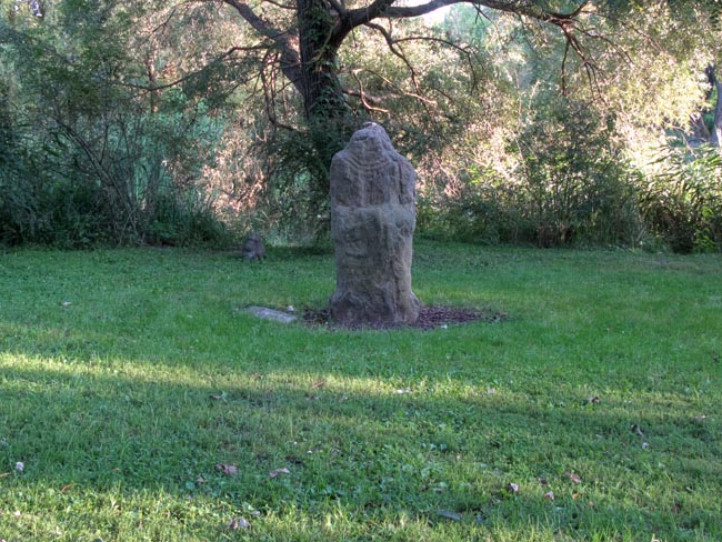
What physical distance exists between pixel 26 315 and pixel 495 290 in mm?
4971

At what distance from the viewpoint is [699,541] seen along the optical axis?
3.50 metres

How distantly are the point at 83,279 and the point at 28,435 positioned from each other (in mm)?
5650

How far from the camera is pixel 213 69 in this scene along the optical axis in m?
12.0

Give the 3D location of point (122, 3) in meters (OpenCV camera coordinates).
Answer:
(-3.63, -4.07, 12.41)

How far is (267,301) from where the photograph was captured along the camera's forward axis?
872cm

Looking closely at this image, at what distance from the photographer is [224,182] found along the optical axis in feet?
45.0

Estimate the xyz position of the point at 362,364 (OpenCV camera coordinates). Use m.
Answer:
(0.01, 0.69, 6.21)

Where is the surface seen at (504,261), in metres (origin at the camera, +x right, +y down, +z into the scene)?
(2.08, -0.14, 12.00)

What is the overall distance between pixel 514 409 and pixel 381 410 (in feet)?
2.76

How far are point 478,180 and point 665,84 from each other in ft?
11.1

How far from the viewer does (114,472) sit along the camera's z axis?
410 cm

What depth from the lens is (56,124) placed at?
12917 millimetres

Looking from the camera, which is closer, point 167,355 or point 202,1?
point 167,355

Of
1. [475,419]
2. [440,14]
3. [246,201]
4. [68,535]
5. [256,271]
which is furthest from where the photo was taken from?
[440,14]

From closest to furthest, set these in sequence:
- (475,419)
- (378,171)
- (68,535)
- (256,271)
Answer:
(68,535) < (475,419) < (378,171) < (256,271)

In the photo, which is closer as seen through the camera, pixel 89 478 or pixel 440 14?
pixel 89 478

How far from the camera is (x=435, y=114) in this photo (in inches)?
511

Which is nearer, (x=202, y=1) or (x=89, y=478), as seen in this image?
(x=89, y=478)

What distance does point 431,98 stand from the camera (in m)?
13.2

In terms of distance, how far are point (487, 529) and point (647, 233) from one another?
1133 cm

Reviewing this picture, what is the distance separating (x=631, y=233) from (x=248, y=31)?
24.1 feet

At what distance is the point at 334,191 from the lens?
7952 millimetres
